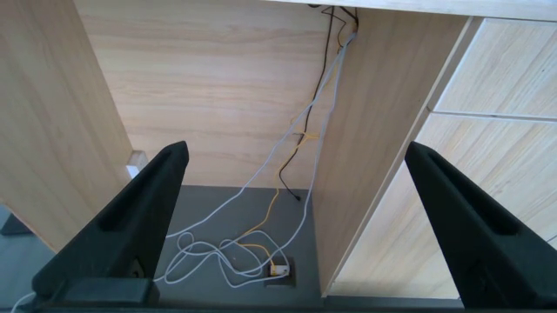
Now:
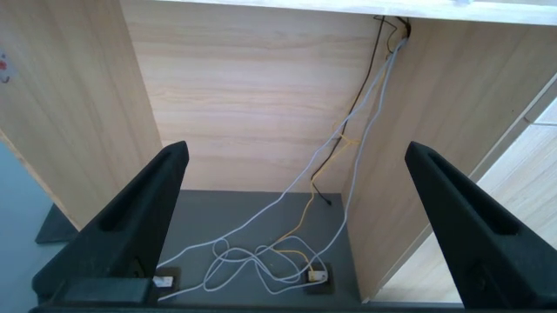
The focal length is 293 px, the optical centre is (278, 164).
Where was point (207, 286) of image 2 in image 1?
[168, 278]
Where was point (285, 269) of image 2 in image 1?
[247, 263]
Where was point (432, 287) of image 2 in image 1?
[383, 280]
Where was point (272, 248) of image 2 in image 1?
[237, 242]
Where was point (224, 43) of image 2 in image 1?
[178, 36]
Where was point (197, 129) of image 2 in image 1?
[163, 124]
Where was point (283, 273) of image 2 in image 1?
[245, 267]
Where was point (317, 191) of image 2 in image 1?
[285, 187]
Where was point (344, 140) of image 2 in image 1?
[304, 135]
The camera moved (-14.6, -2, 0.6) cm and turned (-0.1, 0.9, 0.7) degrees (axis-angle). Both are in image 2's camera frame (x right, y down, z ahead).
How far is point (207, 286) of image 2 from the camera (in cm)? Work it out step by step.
Same point in image 1: (168, 278)
Lens distortion: small
With the camera's turn undone = (168, 278) rotated by (0.1, -0.9, -0.7) degrees = (164, 279)
Disparity in x = 164 - 207 = -43 px
Pixels from centre = 164 - 278 = -114 px
Depth = (focal length * move right - pixels from centre * move ahead) / disparity = (293 * (-14.6) - (-114) * 0.6) / (-43) = (-4277.8 - (-68.4)) / (-43) = -4209.4 / (-43) = 97.9 cm
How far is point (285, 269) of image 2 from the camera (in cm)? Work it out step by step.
Same point in image 1: (247, 263)
Lens distortion: small
With the camera's turn undone = (247, 263) rotated by (0.1, -0.9, -0.7) degrees = (244, 263)
Disparity in x = 244 - 285 = -41 px
Pixels from centre = 244 - 278 = -34 px
Depth = (focal length * move right - pixels from centre * move ahead) / disparity = (293 * (-14.6) - (-34) * 0.6) / (-41) = (-4277.8 - (-20.4)) / (-41) = -4257.4 / (-41) = 103.8 cm
